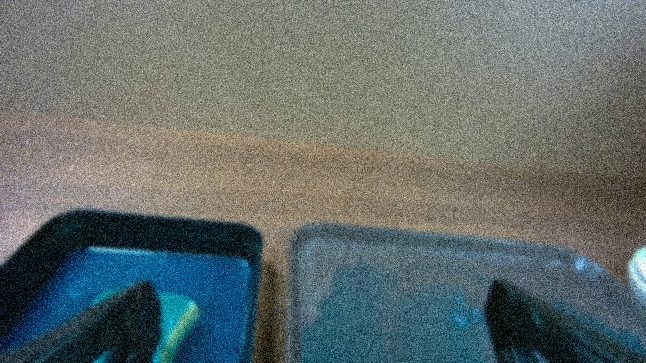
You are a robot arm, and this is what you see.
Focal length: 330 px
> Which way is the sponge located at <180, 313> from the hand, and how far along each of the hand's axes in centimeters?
10.4 centimeters to the left, then 11.8 centimeters down, then 10.1 centimeters forward
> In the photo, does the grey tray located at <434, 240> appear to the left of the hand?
no
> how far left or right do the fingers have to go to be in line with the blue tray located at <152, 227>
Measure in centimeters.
16.0 centimeters to the left
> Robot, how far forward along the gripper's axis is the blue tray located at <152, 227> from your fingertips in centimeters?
18.5 centimeters
